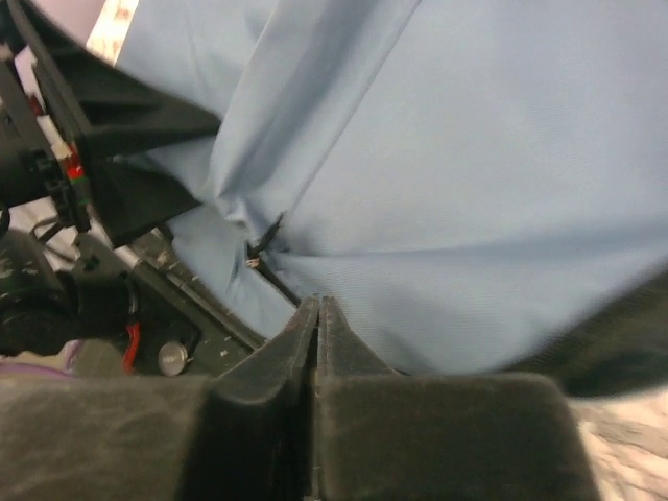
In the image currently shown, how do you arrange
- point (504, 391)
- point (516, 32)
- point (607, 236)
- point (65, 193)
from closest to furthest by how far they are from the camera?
point (504, 391), point (607, 236), point (516, 32), point (65, 193)

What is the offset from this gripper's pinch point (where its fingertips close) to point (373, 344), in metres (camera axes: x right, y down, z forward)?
(0.024, 0.028, 0.062)

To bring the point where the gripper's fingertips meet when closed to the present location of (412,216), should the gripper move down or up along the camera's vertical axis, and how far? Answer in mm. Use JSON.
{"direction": "up", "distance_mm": 37}

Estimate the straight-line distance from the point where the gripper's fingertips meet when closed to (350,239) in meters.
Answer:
0.075

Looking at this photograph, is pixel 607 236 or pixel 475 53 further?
pixel 475 53

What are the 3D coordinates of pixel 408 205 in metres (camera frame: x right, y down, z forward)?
(0.035, -0.024, 0.200)

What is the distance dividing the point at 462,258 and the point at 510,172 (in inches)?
1.67

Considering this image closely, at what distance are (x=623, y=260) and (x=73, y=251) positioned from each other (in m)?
0.482

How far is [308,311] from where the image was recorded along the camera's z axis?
5.02 inches

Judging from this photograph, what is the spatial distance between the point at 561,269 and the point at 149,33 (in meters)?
0.280

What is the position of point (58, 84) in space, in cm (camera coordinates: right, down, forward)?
(-14.1, -8.6, 20.5)

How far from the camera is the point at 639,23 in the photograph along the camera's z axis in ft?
0.529

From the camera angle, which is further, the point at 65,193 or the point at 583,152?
the point at 65,193

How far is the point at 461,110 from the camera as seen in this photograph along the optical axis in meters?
0.195

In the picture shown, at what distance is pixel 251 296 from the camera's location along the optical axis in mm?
279

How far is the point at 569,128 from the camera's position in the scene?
0.169m

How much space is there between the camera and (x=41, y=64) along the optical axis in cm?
20.7

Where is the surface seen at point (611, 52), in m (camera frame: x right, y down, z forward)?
(0.114, -0.083, 0.168)

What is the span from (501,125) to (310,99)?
101 millimetres

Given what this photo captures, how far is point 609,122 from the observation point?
16.0 centimetres

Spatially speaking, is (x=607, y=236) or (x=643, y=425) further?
(x=643, y=425)

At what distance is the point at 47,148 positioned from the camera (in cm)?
21.0

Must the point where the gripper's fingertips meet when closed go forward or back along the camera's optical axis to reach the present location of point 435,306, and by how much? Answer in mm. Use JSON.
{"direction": "forward", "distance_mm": 40}

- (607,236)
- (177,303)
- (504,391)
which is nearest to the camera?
(504,391)

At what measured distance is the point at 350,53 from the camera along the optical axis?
0.218 metres

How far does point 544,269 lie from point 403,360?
0.261 feet

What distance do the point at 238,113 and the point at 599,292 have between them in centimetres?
18.8
